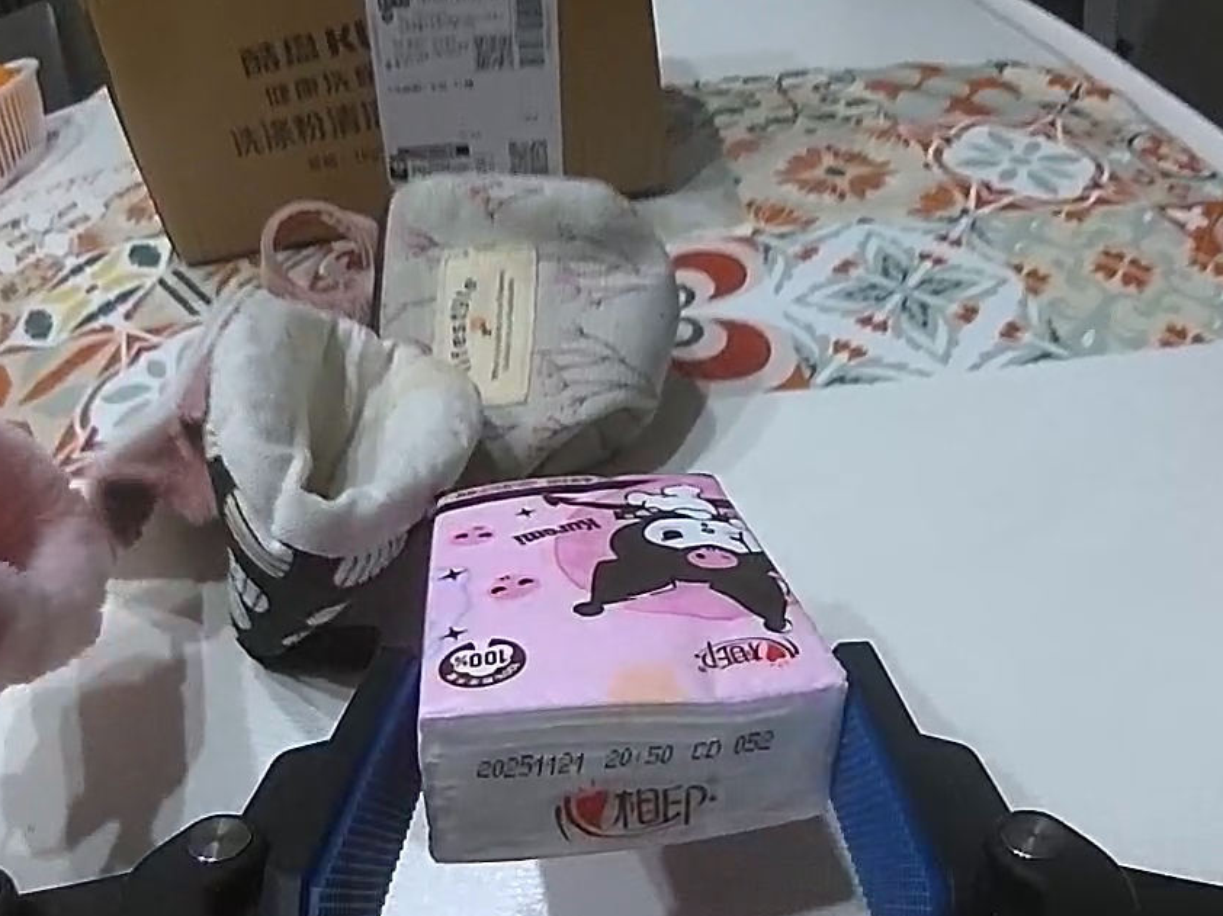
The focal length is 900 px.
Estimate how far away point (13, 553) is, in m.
0.158
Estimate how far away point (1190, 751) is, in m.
0.161
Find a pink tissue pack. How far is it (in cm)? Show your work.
Location: (626, 683)
Endpoints: (422, 678), (827, 644)
Apparent size = √((827 − 422)² + (678 − 644)²) = 406 px
Actual size ≈ 4.9 cm
Distance from the camera = focal length × actual size ÷ apparent size = 900 × 4.9 ÷ 406 = 10.9 cm
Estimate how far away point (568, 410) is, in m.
0.229
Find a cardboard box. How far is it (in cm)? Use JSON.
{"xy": [231, 28], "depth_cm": 30.6}
